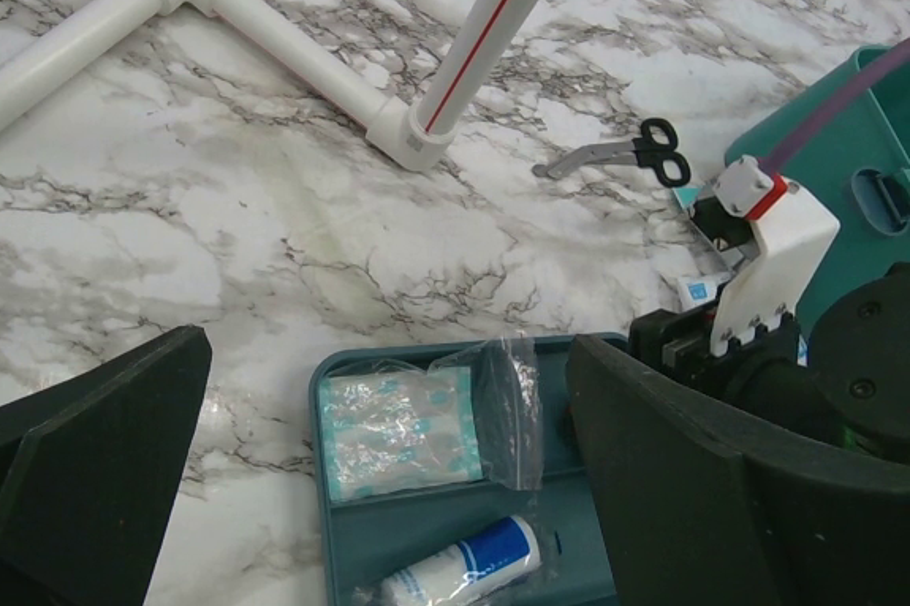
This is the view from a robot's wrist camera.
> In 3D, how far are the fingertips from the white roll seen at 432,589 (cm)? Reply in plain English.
Right now, the white roll seen at 432,589 is 20.7 cm from the gripper tips.
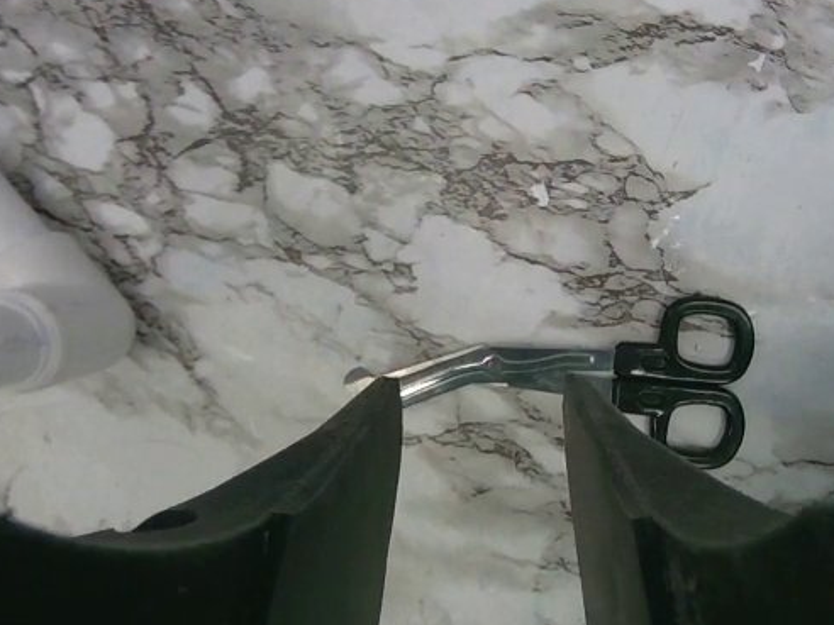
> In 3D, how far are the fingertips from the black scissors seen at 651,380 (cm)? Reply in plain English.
Right now, the black scissors seen at 651,380 is 10.7 cm from the gripper tips.
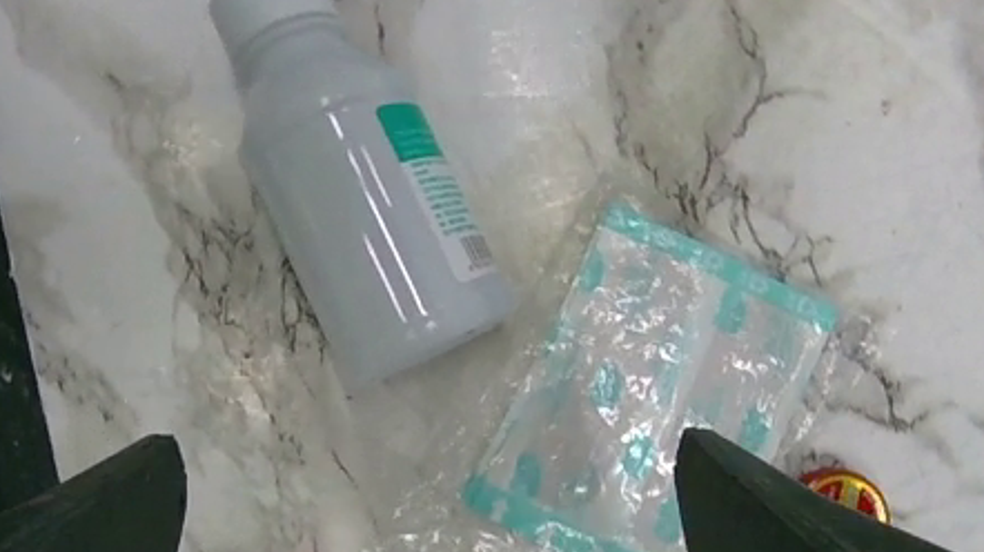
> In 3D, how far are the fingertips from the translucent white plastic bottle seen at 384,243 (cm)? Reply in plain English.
Right now, the translucent white plastic bottle seen at 384,243 is 6.0 cm from the gripper tips.
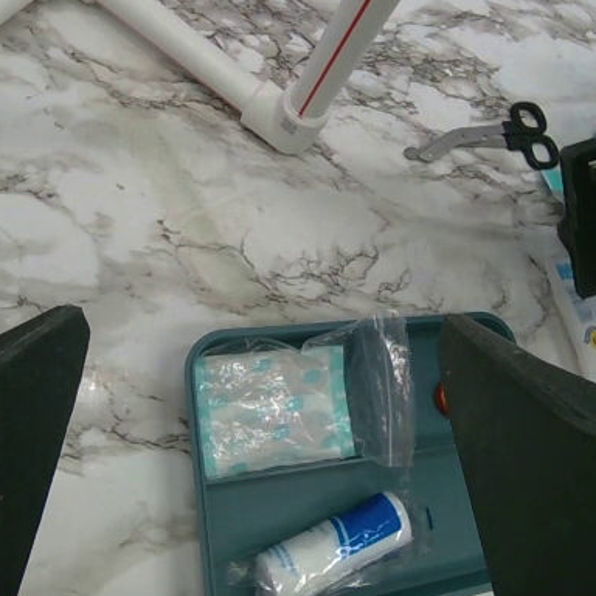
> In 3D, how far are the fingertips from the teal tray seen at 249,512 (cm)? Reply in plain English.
Right now, the teal tray seen at 249,512 is 21.7 cm from the gripper tips.
